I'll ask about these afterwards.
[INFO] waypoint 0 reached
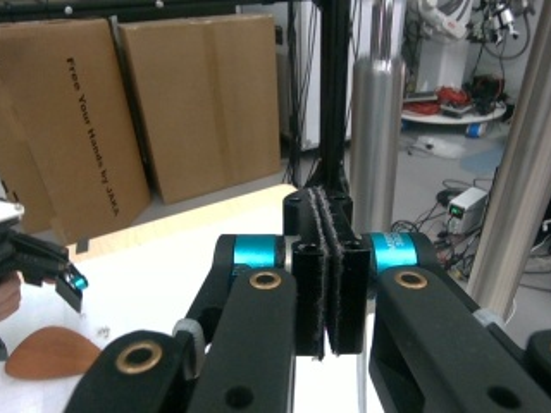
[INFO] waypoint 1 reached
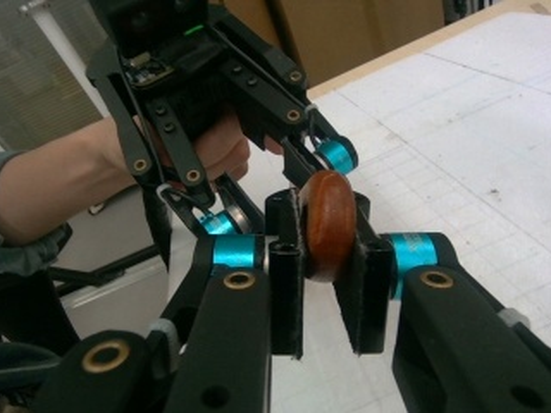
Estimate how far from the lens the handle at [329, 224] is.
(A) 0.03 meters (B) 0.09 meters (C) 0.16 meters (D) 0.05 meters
(B) 0.09 meters
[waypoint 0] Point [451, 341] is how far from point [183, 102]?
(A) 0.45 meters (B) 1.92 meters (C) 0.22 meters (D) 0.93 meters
(B) 1.92 meters
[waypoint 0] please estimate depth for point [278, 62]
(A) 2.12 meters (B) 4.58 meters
(A) 2.12 meters
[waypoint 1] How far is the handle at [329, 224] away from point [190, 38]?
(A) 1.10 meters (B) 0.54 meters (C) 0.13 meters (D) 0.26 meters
(C) 0.13 meters
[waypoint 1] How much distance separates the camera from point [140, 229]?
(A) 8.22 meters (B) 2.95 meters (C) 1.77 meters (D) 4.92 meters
(C) 1.77 meters
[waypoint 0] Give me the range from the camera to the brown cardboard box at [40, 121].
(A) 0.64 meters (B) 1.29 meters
(B) 1.29 meters
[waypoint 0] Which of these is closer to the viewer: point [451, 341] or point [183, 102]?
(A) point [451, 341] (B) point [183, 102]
(A) point [451, 341]
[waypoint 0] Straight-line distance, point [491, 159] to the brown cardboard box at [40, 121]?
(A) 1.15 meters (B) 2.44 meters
(B) 2.44 meters
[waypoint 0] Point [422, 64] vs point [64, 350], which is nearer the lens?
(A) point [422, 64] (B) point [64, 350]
(B) point [64, 350]
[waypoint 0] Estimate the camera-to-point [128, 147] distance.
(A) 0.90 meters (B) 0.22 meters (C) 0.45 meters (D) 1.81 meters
(D) 1.81 meters
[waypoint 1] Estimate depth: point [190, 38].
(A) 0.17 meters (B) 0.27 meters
(A) 0.17 meters
